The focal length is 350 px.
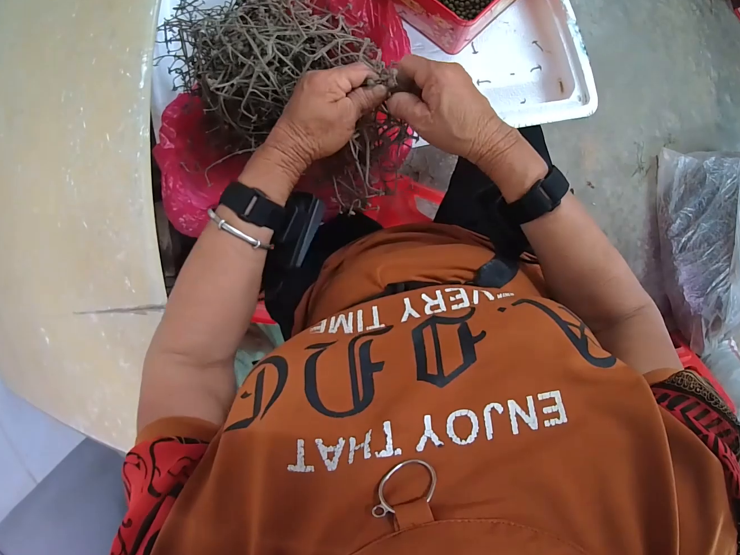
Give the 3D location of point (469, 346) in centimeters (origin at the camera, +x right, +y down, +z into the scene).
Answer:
(5.4, 3.8, 18.1)

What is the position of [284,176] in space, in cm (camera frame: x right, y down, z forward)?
(-7.1, -8.3, 27.3)

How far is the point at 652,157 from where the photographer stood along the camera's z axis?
0.76 m

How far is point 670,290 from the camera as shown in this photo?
2.745 ft

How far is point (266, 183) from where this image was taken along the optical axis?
0.27 m

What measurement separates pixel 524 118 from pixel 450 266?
22.9 centimetres

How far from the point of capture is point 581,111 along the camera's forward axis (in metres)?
0.33

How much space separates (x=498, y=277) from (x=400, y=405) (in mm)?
145

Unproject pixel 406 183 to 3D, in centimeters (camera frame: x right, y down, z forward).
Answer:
(8.7, -22.3, 79.6)

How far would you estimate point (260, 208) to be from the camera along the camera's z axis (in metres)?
0.27

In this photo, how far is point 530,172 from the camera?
0.24 m

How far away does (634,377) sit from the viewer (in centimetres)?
13.8

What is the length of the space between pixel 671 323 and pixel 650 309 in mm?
1162

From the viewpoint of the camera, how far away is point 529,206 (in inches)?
10.23

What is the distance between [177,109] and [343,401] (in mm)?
435

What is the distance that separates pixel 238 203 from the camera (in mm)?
266

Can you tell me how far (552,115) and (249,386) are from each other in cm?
42.6

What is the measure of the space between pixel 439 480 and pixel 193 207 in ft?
1.35
